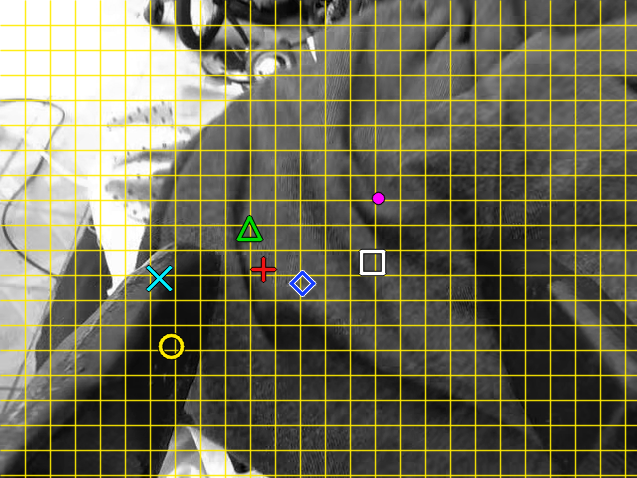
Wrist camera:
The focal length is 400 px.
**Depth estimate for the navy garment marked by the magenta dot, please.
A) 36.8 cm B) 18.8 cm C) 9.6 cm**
C

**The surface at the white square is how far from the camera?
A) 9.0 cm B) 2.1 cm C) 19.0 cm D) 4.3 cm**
A

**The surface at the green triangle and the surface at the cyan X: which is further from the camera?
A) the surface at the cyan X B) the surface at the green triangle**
B

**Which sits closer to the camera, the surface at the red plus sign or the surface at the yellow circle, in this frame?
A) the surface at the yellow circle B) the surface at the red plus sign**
A

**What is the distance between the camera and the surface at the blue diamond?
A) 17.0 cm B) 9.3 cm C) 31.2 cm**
B

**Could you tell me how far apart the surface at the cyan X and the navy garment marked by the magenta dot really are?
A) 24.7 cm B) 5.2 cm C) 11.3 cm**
B

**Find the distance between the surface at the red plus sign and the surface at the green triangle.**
1.3 cm

